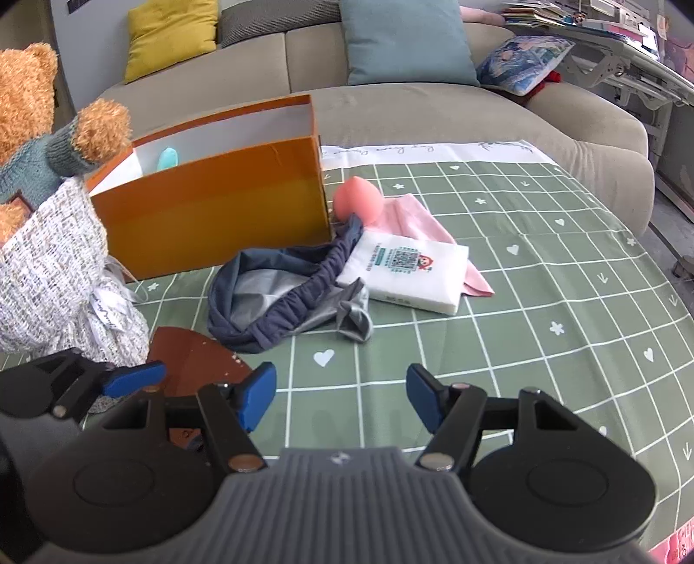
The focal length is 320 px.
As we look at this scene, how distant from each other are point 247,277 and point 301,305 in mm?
54

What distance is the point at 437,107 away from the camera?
2.036 ft

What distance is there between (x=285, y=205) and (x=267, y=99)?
0.94m

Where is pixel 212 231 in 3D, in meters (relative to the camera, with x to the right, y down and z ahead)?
(-0.121, -0.057, 0.282)

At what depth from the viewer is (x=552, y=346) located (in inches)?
8.13

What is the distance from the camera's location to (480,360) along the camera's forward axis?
21.0cm

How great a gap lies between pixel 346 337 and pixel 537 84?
3.283 ft

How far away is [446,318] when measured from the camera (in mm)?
239

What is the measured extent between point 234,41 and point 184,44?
0.20 m

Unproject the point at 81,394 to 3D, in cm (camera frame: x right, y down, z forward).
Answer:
(-13.8, 5.4, 12.4)

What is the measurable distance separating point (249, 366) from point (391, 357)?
10.3 centimetres

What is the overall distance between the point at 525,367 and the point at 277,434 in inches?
6.85

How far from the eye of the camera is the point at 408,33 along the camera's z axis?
31.12 inches

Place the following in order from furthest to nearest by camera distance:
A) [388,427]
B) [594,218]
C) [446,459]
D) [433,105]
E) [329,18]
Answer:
1. [329,18]
2. [433,105]
3. [594,218]
4. [388,427]
5. [446,459]

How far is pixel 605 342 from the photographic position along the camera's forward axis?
0.650ft

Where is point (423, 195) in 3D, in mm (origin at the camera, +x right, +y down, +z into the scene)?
(97, -116, 368)

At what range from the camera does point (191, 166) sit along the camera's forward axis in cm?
23.3

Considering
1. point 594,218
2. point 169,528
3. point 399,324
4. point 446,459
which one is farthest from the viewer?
point 594,218

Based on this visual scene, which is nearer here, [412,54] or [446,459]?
[446,459]

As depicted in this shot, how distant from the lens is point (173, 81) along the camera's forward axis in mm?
931

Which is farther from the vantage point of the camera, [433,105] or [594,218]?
[433,105]

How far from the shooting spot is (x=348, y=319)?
228 mm

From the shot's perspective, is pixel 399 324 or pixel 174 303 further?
pixel 174 303
